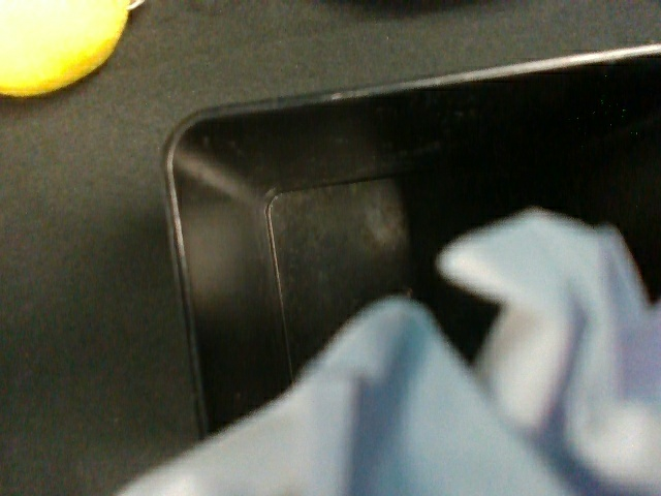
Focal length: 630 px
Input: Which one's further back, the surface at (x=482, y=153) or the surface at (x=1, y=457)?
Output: the surface at (x=1, y=457)
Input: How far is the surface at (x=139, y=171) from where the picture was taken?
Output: 9.2 inches
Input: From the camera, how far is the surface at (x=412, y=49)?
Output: 9.3 inches
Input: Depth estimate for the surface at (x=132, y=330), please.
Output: 9.2 inches
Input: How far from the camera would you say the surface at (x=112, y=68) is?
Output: 9.2 inches
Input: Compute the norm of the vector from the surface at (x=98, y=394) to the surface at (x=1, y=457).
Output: 1.7 inches
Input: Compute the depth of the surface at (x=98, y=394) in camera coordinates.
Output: 9.2 inches
